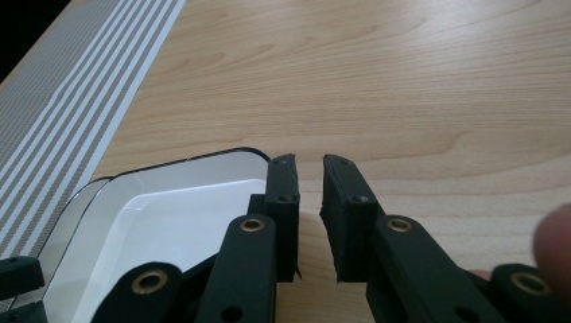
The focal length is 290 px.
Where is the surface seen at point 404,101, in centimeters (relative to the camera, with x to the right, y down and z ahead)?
(7.1, -3.6, 17.4)

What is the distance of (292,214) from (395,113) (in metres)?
0.123

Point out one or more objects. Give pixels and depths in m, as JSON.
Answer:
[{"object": "grey-and-white striped placemat", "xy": [81, 74], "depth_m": 0.357}]

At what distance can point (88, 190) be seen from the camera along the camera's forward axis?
0.199 m

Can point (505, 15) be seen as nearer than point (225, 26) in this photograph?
Yes

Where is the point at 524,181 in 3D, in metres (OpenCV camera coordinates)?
(0.108, 0.009, 0.131)

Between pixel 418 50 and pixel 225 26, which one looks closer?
pixel 418 50

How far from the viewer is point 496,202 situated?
13.1cm

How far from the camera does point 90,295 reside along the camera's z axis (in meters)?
0.180

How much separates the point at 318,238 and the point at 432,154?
7.4 cm

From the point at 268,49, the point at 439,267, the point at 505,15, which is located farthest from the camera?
the point at 268,49

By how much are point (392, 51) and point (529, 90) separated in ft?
0.264

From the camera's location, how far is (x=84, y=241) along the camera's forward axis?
19.1cm

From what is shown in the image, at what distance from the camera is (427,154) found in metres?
0.153

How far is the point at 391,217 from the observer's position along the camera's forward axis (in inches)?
2.93

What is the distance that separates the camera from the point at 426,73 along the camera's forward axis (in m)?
0.179

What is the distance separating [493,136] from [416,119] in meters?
0.038

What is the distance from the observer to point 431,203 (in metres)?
0.141
